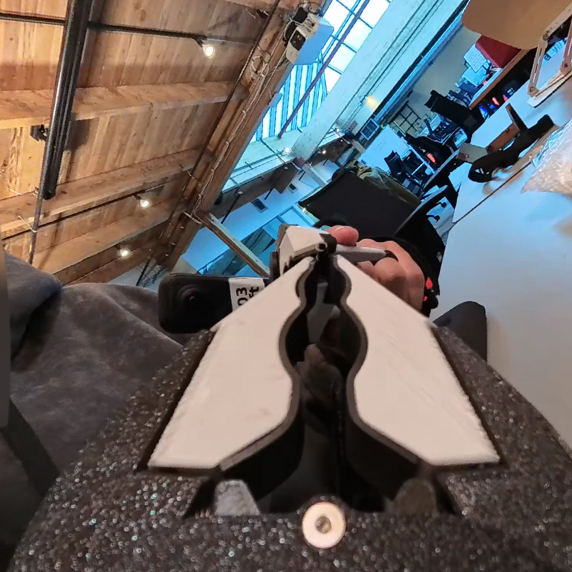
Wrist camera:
Operator: Assess if the desk at [549, 262] is at a larger distance from the camera than the spot at pixel [121, 460].
Robot: yes
Operator: What's the straight distance from the desk at [549, 262] over to the spot at pixel [8, 159]? Tell me briefly.
Robot: Around 441cm, point to point.
Operator: If you measured straight from the spot at pixel [79, 214] to the spot at pixel [121, 460] with a ruler, what would you get? Tell me briefly.
Robot: Roughly 536cm in a straight line.
